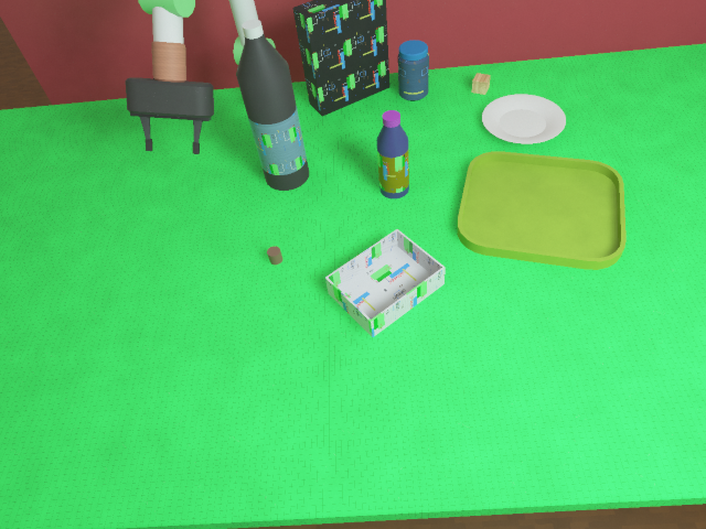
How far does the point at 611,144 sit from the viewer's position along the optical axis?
42.56 inches

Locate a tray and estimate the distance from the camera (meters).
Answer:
(385, 281), 0.916 meters

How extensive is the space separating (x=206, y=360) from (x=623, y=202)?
0.737 m

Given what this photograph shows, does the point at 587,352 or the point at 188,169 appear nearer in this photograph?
the point at 587,352

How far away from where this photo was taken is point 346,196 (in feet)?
3.463

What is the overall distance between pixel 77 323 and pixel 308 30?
0.673m

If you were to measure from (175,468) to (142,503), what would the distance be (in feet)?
0.182

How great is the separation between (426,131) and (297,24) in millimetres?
332

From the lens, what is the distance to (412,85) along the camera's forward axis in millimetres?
1191

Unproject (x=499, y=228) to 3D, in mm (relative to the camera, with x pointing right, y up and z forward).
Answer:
(252, 62, 967)

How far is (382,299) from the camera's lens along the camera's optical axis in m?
0.894

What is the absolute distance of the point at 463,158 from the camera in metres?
1.095

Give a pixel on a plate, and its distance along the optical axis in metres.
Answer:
[523,118], 1.150 metres

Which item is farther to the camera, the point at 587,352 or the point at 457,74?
the point at 457,74

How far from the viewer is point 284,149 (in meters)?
1.006

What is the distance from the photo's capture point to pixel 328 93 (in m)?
1.188

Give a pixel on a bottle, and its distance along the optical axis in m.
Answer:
(271, 110), 0.941 m

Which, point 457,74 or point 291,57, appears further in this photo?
point 291,57

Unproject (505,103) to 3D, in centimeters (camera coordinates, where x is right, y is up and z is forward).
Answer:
(32.0, 33.8, 117.4)

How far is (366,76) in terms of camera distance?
3.979 ft
